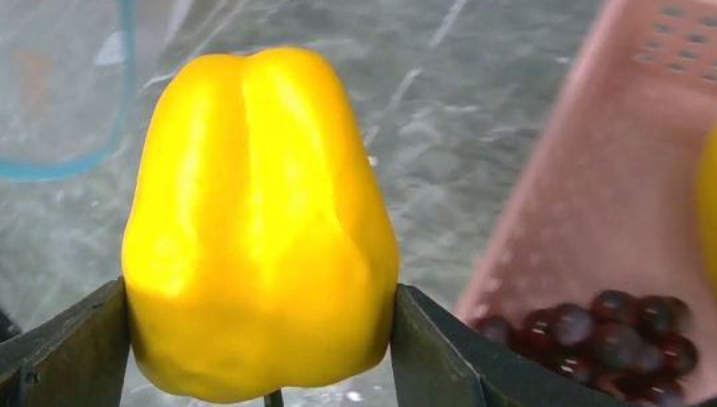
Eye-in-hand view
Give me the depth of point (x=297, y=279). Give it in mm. Around 128 millimeters.
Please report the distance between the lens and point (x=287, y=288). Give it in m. That's 0.128 meters.
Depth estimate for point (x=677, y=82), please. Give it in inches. Around 12.5 inches.
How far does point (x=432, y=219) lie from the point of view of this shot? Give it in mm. Point (x=432, y=219) sits about 347 millimeters away.
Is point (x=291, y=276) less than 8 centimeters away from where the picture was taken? no
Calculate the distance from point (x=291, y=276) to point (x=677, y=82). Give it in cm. Straight line: 27.0 centimeters.
